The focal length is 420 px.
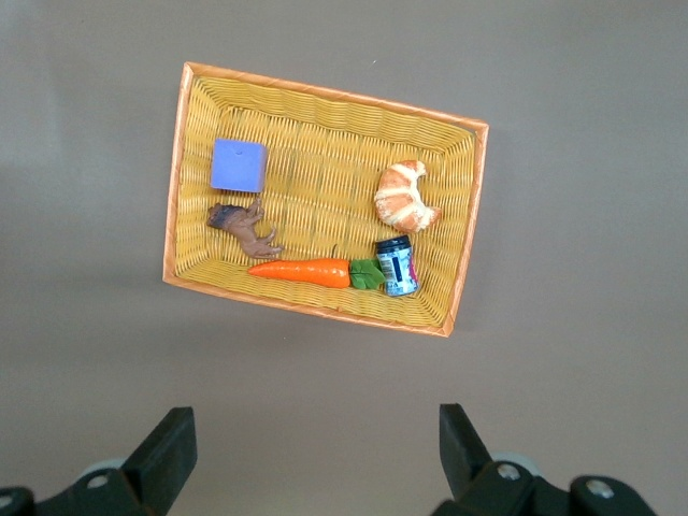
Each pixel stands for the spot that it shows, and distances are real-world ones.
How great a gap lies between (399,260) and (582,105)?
0.338 metres

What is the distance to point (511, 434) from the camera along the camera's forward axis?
2.030 feet

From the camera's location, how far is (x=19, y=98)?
0.567 m

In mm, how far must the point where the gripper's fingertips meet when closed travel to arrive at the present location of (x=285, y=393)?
471

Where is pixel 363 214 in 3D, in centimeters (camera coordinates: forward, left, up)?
(58.7, -2.4, 6.4)

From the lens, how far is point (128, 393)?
60.6 cm

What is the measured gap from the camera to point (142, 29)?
1.838 feet

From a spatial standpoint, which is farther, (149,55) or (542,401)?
(542,401)

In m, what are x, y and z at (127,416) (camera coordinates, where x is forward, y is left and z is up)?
(0.609, 0.324, -0.232)

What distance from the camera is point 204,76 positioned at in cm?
50.5

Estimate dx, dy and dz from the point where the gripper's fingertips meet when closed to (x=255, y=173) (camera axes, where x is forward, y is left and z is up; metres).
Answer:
(0.359, 0.104, 0.168)

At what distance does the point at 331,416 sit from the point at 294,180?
347 millimetres

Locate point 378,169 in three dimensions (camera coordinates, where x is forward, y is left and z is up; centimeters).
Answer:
(58.1, -4.5, 12.6)

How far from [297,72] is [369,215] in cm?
21.9

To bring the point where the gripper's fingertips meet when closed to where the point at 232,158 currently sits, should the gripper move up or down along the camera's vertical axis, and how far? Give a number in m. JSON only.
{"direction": "up", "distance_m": 0.186}

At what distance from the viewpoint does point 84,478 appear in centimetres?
10.3

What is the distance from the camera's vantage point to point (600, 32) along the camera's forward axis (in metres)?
0.566

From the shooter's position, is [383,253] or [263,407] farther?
[263,407]

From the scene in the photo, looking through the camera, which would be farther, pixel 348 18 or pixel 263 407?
pixel 263 407

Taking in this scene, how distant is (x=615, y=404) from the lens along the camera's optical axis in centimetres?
61.6

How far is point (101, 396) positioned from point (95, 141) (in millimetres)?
367

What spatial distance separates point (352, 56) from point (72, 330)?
55.6cm

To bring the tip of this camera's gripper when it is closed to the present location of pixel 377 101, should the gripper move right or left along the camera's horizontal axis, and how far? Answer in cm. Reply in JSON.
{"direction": "right", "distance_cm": 4.9}

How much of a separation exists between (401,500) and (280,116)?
1.932ft

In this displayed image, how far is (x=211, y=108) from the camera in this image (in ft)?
1.784
